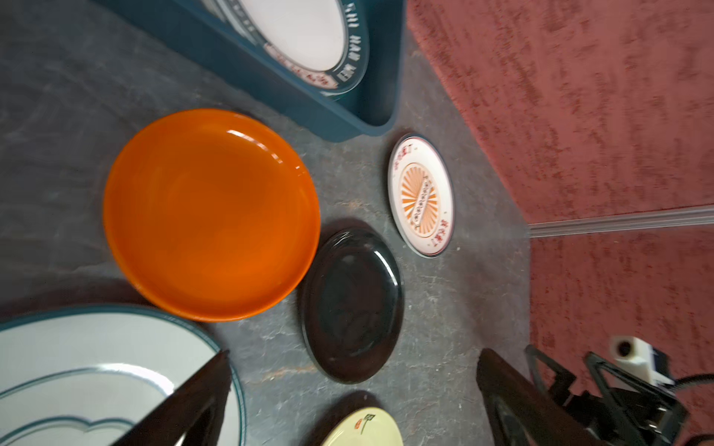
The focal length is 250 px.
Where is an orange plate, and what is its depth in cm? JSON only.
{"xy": [212, 208], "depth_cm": 19.1}
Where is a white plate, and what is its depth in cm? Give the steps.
Location: (417, 177)
Edge pixels: (413, 134), (428, 257)
Apparent span = √((428 − 413)² + (257 − 134)²) = 124 px
Physical span ≈ 17.8 cm
Distance from the camera = focal length × physical span / apparent span = 250 × 17.8 / 124 = 35.9 cm
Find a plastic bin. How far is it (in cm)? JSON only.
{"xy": [179, 22], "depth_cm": 15.5}
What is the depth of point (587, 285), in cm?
73.0
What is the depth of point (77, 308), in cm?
13.3
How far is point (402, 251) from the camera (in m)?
0.359
